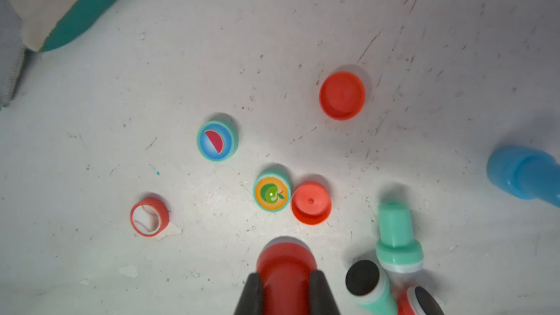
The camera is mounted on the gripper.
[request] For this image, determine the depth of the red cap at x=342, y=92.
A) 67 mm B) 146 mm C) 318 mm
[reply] B)
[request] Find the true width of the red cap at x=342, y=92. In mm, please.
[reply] 27 mm
